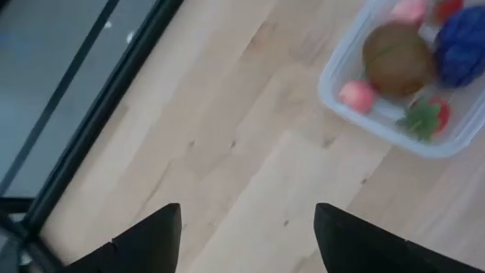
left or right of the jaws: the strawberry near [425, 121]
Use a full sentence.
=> The lateral correction needed for the strawberry near [425, 121] is to the right.
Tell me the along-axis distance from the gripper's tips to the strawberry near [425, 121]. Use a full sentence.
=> The forward distance from the fingertips along the gripper's pointing direction to the strawberry near [425, 121] is 5.8 in.
